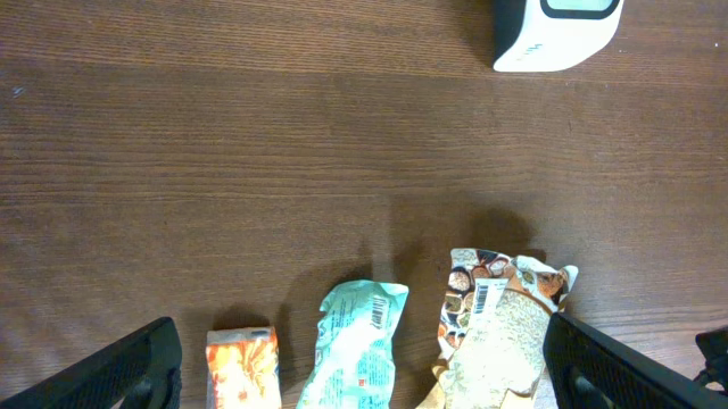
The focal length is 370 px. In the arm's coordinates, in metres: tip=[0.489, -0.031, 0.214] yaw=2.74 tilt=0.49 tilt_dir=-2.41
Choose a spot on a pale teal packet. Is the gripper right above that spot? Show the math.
Pale teal packet: at (349, 382)
Where the gripper would land: (306, 241)
Gap right in the image ≈ 0.031 m
Gap up in the image ≈ -0.107 m
Image right, in the arm's axes = (cos(yaw), sin(yaw)) = (cos(2.74), sin(2.74)) = (-0.920, 0.391)
Image up, in the arm's axes = (-sin(yaw), cos(yaw)) = (-0.391, -0.920)
Move = gap right · image right + gap up · image up = 0.031 · (-0.920, 0.391) + (-0.107) · (-0.391, -0.920) = (0.013, 0.111) m
Goal = tip + move = (0.489, -0.031) + (0.013, 0.111) = (0.502, 0.080) m
Distance to move = √(0.013² + 0.111²) = 0.112 m
Lined up (within 0.02 m)? 0.112 ≥ 0.02, so no
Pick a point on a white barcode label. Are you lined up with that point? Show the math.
White barcode label: at (489, 285)
Where the gripper would land: (306, 241)
Gap right in the image ≈ 0.147 m
Gap up in the image ≈ -0.036 m
Image right, in the arm's axes = (cos(yaw), sin(yaw)) = (cos(2.74), sin(2.74)) = (-0.920, 0.391)
Image up, in the arm's axes = (-sin(yaw), cos(yaw)) = (-0.391, -0.920)
Move = gap right · image right + gap up · image up = 0.147 · (-0.920, 0.391) + (-0.036) · (-0.391, -0.920) = (-0.121, 0.091) m
Goal = tip + move = (0.489, -0.031) + (-0.121, 0.091) = (0.368, 0.060) m
Distance to move = √((-0.121)² + 0.091²) = 0.151 m
Lined up (within 0.02 m)? 0.151 ≥ 0.02, so no
